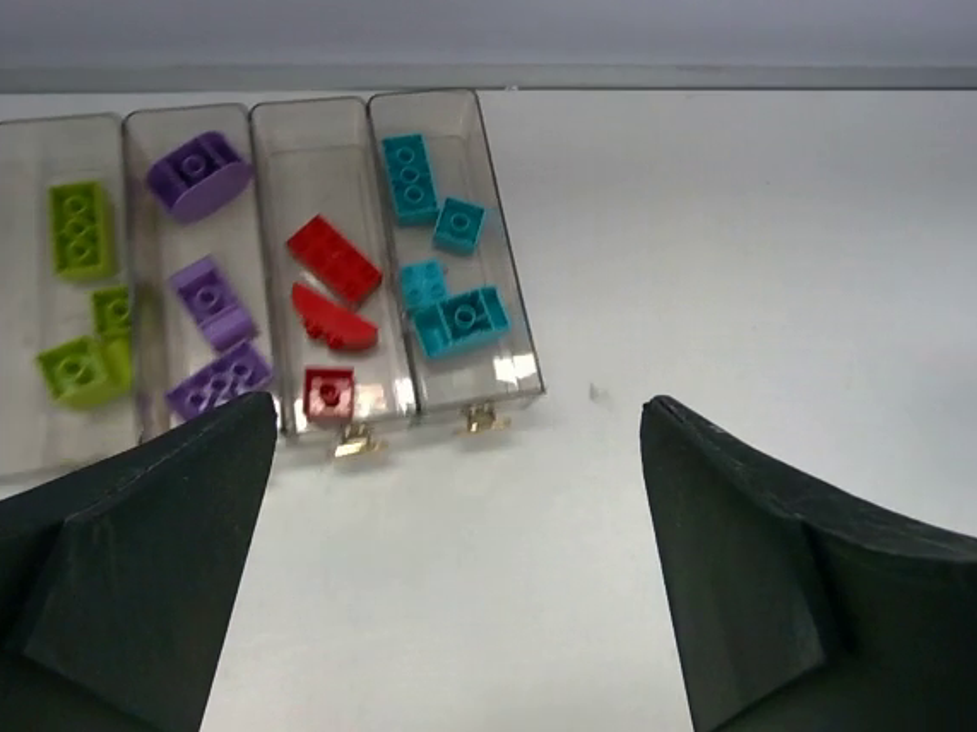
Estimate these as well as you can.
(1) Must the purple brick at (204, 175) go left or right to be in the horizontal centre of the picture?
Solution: Right
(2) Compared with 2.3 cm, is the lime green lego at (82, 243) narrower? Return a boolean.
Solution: False
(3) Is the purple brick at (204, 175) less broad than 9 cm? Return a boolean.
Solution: True
